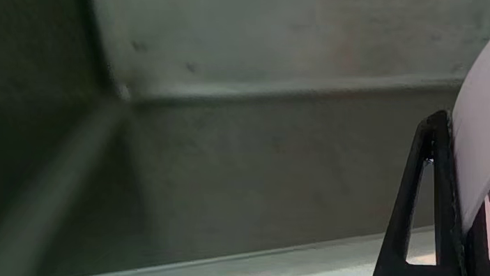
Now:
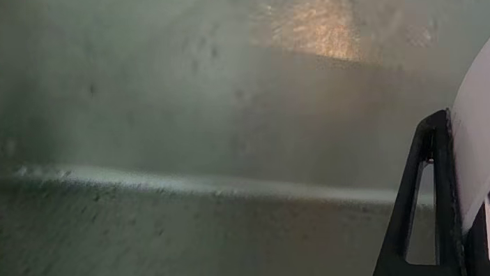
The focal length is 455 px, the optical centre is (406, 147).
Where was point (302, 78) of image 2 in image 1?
out of view
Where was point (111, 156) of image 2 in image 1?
[214, 68]
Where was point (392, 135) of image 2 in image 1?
[437, 21]
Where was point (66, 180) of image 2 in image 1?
[183, 94]
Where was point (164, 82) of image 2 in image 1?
out of view
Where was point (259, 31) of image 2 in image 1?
out of view
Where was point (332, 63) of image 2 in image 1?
out of view
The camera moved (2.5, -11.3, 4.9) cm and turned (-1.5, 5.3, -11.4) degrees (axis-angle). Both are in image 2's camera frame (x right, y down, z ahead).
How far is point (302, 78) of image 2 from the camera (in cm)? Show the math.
Match in image 1: out of view, so can't triangulate
Estimated depth ≈ 32.2 cm
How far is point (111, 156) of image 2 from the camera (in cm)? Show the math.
Match in image 1: (214, 68)
Lens distortion: small
With the camera's turn undone = (214, 68) rotated by (1.5, -5.3, 11.4) degrees = (183, 9)
Parallax in y = 9 - 156 = -147 px
Pixels from centre = 9 - 147 = -138 px
Depth = (focal length × move down - pixels from centre × move ahead) / parallax = (455 × (-11.3) - (-138) × 4.9) / (-147) = (-5141.5 - (-676.2)) / (-147) = -4465.3 / (-147) = 30.4 cm
